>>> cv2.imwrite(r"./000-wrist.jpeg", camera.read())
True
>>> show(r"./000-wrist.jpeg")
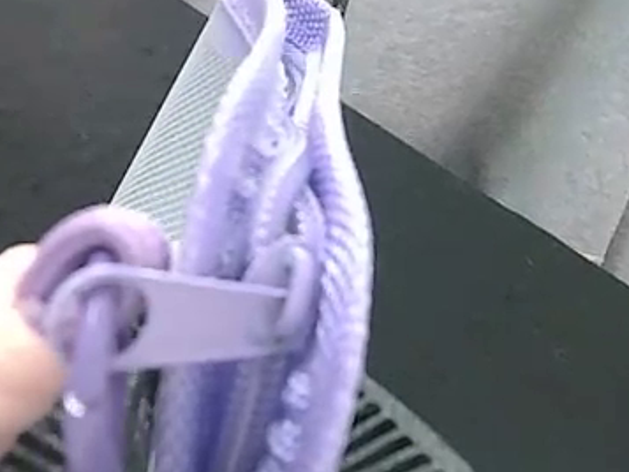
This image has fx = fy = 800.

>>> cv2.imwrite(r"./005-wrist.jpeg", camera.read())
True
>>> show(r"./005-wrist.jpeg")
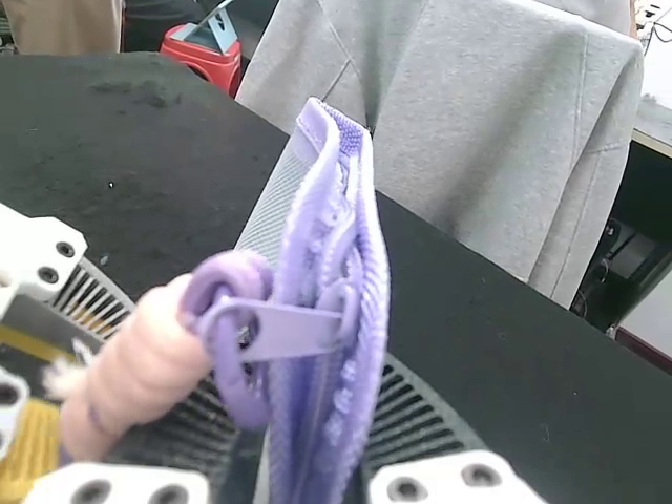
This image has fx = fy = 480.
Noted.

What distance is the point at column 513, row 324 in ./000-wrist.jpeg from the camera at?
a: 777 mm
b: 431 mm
b
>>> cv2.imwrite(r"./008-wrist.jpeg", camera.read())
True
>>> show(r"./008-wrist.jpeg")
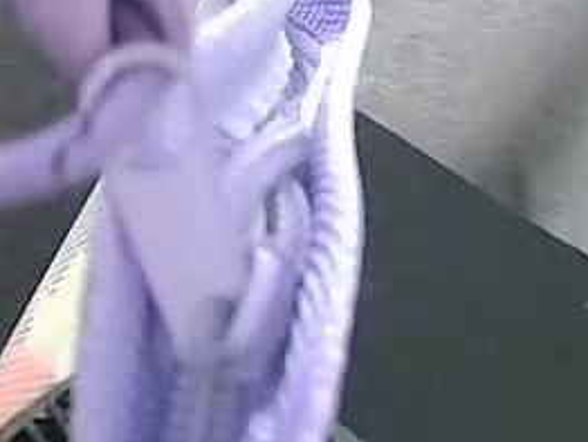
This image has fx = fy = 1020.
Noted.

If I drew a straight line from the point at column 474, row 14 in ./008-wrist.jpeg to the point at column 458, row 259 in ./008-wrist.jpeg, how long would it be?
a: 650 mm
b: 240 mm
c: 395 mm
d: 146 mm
b
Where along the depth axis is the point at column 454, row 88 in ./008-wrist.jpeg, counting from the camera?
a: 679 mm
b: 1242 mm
a
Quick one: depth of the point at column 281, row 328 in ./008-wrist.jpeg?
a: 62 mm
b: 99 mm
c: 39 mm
b
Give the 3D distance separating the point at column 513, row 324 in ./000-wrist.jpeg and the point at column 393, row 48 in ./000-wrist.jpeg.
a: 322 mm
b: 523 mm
a
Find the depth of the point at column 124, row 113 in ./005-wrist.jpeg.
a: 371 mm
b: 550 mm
b
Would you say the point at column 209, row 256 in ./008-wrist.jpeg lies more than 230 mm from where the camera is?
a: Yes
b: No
b
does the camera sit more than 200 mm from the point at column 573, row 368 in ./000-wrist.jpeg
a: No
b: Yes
b
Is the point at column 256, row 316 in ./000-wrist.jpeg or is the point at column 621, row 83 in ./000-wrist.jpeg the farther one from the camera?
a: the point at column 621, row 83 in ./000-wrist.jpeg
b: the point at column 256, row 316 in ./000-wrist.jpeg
a
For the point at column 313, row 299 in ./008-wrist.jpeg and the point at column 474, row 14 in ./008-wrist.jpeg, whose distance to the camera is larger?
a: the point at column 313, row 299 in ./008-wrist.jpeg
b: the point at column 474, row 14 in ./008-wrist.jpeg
b
